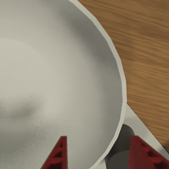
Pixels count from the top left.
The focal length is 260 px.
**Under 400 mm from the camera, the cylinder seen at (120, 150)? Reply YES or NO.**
YES

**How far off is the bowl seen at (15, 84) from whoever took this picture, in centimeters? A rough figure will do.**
23

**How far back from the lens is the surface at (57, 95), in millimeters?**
237

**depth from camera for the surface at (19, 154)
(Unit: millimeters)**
248

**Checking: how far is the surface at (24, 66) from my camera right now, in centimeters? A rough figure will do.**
22

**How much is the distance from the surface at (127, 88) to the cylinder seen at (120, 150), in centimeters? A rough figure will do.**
6

